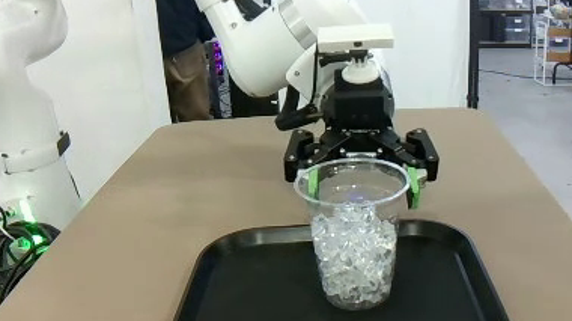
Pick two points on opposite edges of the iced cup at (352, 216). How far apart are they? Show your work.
Physical span ≈ 12.2 cm
Endpoints: (352, 158), (352, 308)
Span in pixels = 308 - 158 = 150 px
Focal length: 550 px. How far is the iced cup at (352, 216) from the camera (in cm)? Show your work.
Depth = focal length × physical span / span in pixels = 550 × 12.2 / 150 = 44.7 cm
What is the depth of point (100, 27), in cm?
177.5
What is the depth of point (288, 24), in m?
0.637
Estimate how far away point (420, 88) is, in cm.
246.1
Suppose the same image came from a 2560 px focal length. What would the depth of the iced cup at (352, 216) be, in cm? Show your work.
Depth = focal length × physical span / span in pixels = 2560 × 12.2 / 150 = 208.2 cm
